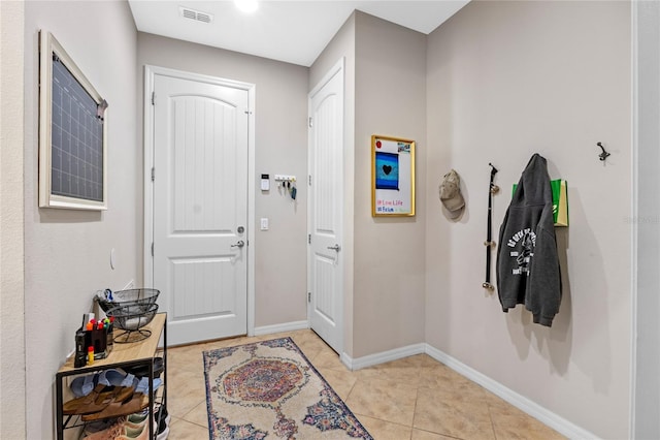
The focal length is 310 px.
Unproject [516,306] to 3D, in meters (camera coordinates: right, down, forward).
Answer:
(1.14, 0.53, 1.91)

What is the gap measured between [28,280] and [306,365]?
193 centimetres

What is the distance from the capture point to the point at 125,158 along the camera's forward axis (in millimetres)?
2293

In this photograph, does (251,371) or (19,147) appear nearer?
(19,147)

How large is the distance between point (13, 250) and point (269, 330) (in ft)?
8.12

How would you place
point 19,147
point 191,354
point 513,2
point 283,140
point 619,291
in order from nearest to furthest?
1. point 19,147
2. point 619,291
3. point 513,2
4. point 191,354
5. point 283,140

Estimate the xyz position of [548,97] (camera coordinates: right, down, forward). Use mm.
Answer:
(1263, -708, 1800)

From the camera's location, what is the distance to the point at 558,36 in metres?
1.75

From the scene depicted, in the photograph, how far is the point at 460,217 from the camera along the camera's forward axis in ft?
7.83

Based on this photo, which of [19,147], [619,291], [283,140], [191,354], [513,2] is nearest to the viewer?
[19,147]

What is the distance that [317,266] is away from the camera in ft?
10.2

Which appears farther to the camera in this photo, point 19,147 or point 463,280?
point 463,280

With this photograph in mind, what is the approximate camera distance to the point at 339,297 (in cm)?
262

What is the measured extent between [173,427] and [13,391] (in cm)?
107

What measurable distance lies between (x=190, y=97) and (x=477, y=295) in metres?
2.95

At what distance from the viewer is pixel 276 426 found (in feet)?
5.75

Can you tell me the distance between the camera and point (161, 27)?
2.65 meters

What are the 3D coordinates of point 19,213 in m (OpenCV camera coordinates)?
(-0.93, -0.02, 0.92)

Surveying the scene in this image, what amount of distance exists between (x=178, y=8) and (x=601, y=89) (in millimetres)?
2837

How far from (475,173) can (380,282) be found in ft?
3.61

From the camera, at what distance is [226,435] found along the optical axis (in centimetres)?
168

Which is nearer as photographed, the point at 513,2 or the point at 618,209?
the point at 618,209

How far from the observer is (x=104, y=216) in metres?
1.77
